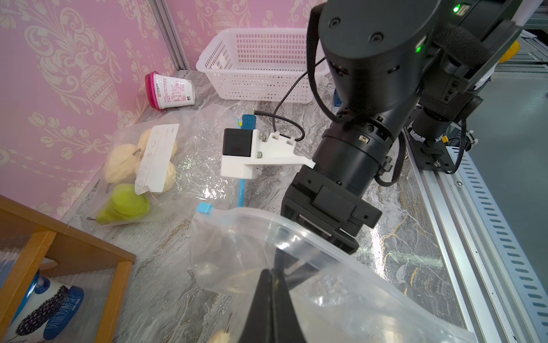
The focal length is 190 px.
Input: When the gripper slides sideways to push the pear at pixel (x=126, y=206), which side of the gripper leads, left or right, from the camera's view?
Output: Left.
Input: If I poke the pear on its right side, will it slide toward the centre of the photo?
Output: No.
